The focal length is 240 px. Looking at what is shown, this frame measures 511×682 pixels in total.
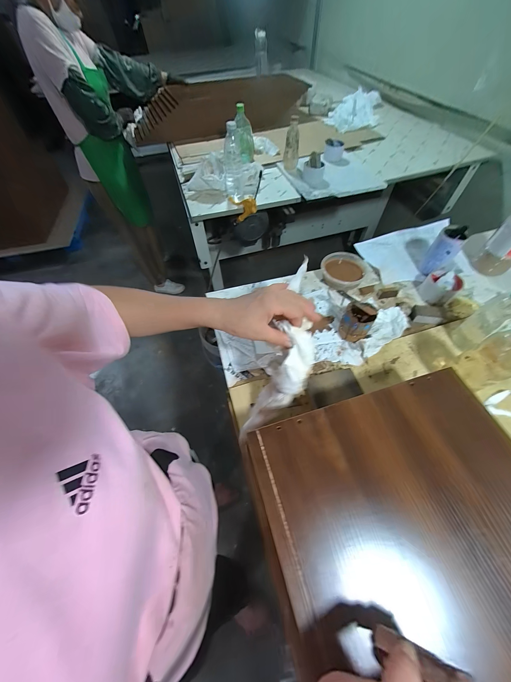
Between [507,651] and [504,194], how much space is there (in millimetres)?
1619

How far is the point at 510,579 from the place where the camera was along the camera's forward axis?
0.26 m

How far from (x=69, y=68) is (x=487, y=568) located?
1756 millimetres

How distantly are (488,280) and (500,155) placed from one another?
0.82 meters

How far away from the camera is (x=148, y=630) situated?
234mm

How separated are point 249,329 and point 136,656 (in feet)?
1.08

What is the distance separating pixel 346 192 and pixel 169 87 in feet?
3.32

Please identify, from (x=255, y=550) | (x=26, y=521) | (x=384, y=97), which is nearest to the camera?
(x=26, y=521)

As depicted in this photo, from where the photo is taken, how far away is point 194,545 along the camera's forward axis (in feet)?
1.06

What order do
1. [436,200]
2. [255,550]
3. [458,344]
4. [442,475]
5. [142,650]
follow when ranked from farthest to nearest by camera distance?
[436,200], [255,550], [458,344], [442,475], [142,650]

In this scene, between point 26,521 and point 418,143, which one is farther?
point 418,143

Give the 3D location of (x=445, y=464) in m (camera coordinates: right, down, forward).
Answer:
(0.259, 0.168, 0.330)

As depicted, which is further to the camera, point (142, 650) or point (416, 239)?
point (416, 239)

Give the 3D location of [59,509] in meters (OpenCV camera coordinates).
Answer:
(-0.140, 0.121, 0.173)

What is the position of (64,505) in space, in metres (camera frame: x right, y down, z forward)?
(-0.140, 0.120, 0.176)

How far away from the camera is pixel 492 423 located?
363mm

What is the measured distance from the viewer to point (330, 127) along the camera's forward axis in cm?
127.3

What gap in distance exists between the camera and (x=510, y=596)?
9.99 inches

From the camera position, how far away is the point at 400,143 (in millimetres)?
1179

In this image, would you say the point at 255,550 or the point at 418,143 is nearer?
the point at 255,550

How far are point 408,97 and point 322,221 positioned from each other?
0.84 meters

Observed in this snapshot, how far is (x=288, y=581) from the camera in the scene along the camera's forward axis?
264mm

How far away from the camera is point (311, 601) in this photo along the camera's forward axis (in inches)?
10.02
